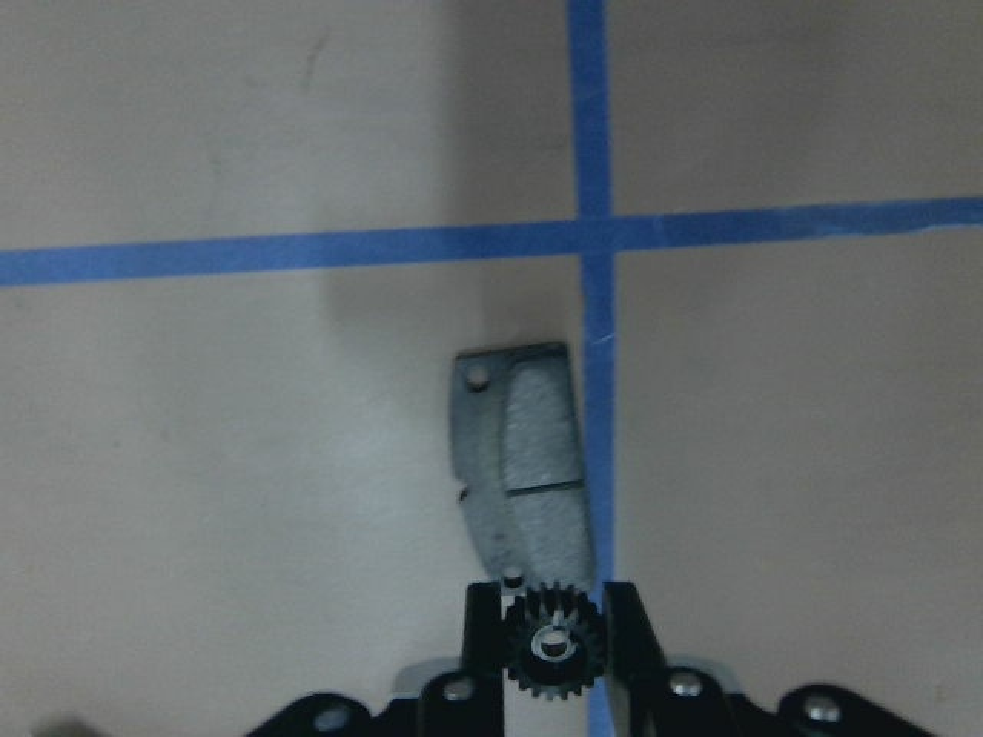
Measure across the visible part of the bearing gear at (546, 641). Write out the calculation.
Actual size ≈ 1.8 cm
Endpoints: (507, 641), (602, 641)
Size in pixels = 602 − 507 = 95 px
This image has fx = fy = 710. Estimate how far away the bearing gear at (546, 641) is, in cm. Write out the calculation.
Distance = focal length × actual size / size in pixels = 710 × 1.8 / 95 = 13.5 cm
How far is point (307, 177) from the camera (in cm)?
19.2
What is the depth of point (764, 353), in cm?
22.3
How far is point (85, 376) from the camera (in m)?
0.207
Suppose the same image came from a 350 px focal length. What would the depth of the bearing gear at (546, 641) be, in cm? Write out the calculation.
Distance = focal length × actual size / size in pixels = 350 × 1.8 / 95 = 6.6 cm
